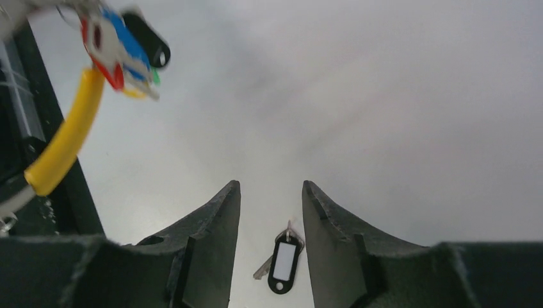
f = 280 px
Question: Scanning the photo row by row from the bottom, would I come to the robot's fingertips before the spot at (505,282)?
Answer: no

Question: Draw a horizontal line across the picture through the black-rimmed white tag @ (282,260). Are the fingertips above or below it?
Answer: above

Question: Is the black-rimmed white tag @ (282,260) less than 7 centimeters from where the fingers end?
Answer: no

